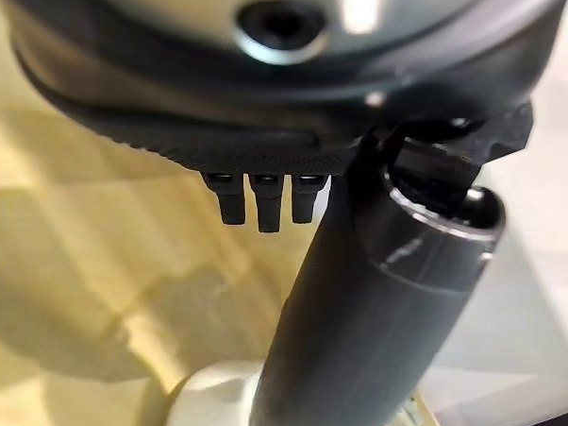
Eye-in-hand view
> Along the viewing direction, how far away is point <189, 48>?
0.05 m
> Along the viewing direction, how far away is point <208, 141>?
0.06 m
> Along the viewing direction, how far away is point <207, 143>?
0.06 m
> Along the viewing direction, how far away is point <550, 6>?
0.04 m
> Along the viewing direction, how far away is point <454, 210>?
0.06 m
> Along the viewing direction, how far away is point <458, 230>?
0.05 m
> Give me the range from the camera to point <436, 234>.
0.05 m
